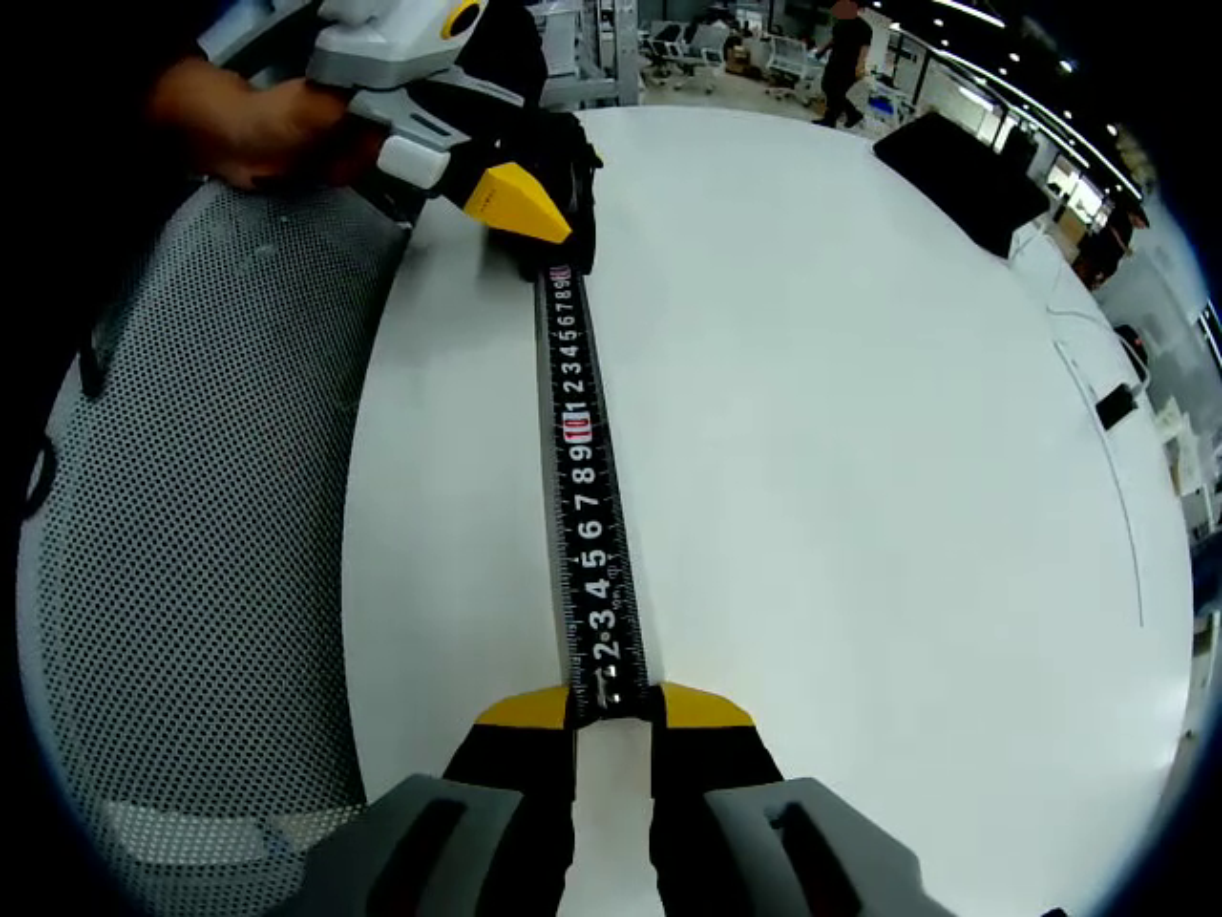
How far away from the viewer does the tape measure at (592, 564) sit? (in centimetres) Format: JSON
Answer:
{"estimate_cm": 12.2}
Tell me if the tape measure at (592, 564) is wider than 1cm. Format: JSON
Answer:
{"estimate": true}
